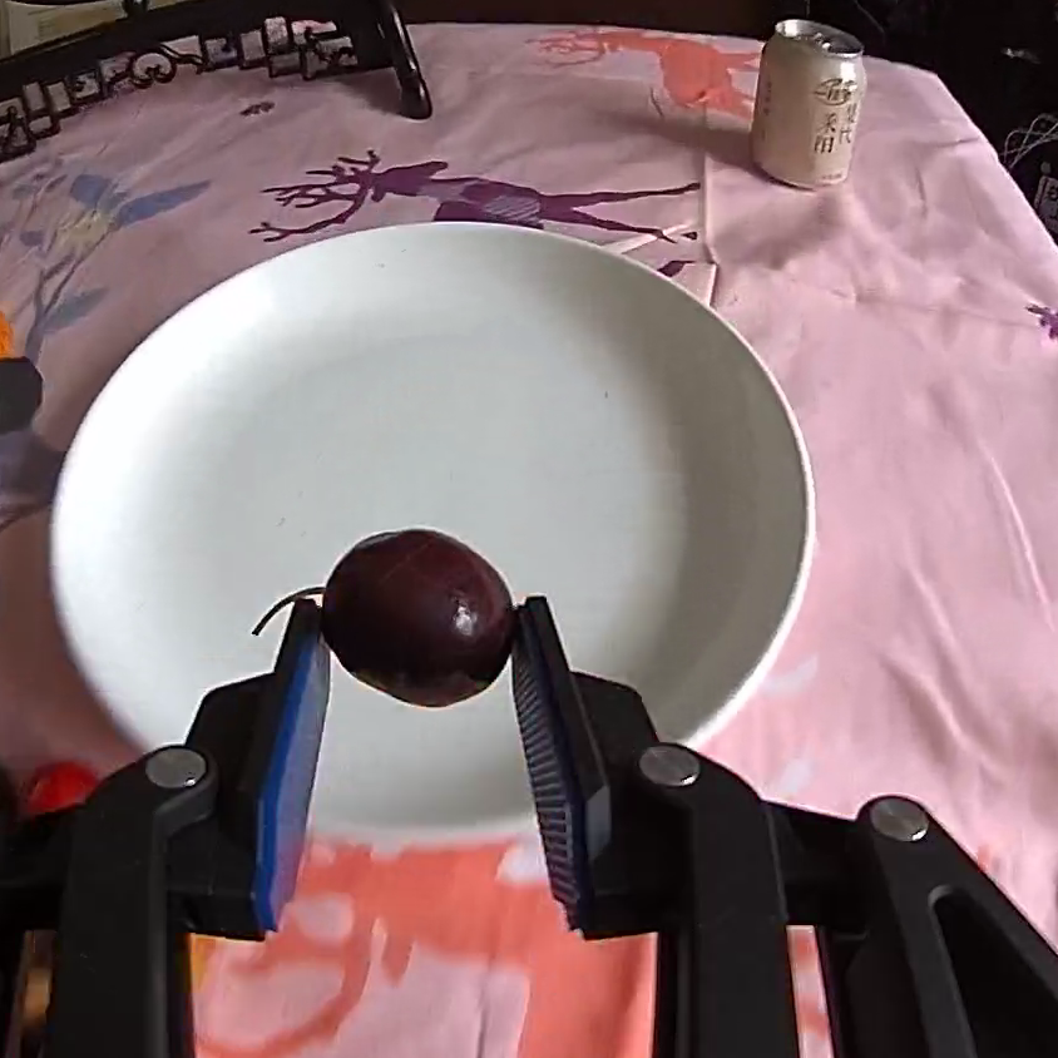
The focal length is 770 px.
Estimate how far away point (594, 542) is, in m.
0.253
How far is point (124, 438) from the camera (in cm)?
27.8
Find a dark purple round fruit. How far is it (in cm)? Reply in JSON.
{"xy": [421, 619], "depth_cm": 11.0}
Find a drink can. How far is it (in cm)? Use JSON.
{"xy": [807, 105], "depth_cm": 36.5}
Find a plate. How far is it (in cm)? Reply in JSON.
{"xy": [438, 413], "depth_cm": 29.8}
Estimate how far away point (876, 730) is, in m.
0.195
